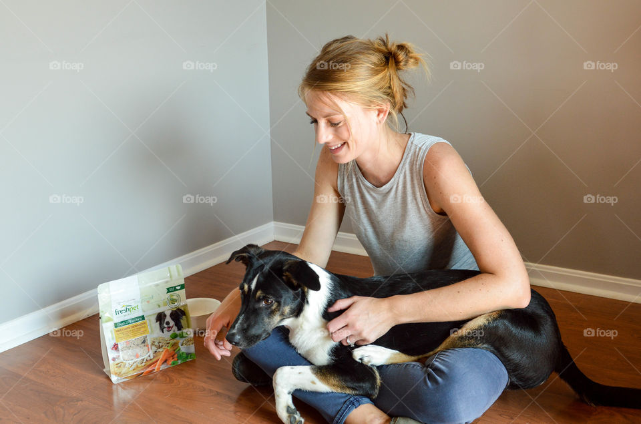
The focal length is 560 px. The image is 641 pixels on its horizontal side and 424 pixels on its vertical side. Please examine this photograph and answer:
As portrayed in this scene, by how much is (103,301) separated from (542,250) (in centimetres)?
194

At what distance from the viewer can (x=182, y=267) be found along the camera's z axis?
9.23 feet

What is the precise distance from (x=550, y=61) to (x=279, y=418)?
187cm

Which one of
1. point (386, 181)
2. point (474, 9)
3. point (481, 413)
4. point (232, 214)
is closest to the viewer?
point (481, 413)

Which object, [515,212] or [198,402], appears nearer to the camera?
[198,402]

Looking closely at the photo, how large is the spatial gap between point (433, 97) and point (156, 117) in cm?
132

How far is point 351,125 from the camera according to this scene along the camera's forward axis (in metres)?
1.56

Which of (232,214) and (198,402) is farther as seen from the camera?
(232,214)

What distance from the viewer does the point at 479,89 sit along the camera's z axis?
2.63 metres

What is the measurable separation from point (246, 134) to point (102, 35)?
100 centimetres

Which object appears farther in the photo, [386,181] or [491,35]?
[491,35]

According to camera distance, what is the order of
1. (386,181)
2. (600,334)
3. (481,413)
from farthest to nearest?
1. (600,334)
2. (386,181)
3. (481,413)

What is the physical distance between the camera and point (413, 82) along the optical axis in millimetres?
2807

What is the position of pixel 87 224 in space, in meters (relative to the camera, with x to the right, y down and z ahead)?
(-0.97, 0.05, 2.36)

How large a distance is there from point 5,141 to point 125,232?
66 centimetres

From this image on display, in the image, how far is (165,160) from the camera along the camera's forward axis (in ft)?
8.74

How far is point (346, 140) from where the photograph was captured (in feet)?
5.18

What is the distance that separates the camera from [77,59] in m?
2.23

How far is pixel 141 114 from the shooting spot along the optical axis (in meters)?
2.51

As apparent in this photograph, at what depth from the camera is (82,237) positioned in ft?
7.72

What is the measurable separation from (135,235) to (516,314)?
174cm

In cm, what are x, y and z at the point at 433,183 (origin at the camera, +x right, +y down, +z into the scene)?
(32, -8, 160)

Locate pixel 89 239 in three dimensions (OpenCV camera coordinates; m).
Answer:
(-0.97, 0.12, 2.38)
